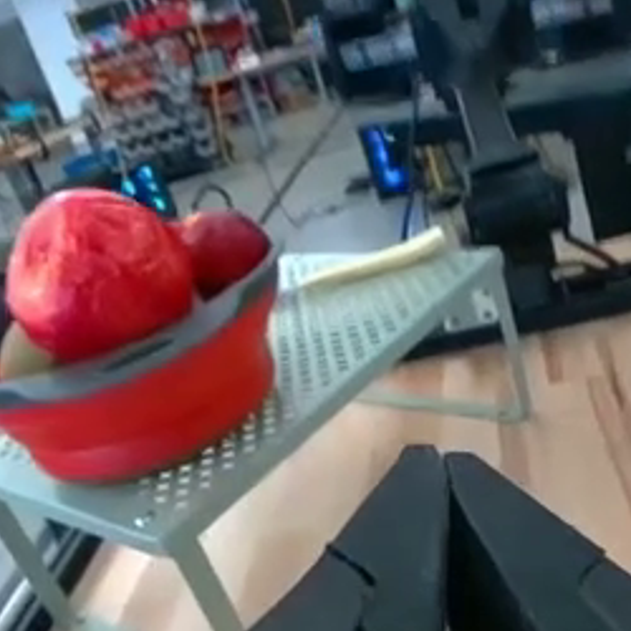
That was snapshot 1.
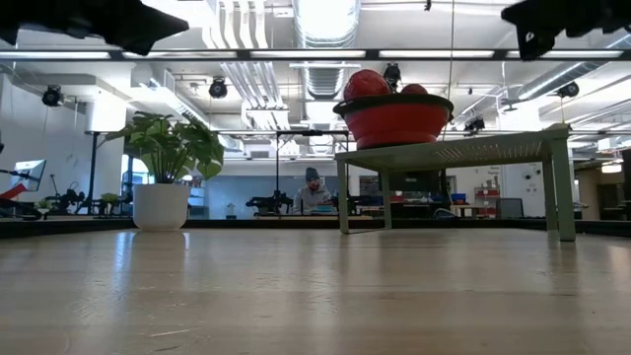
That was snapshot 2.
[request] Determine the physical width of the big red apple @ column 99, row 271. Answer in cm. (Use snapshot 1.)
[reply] 8.3 cm
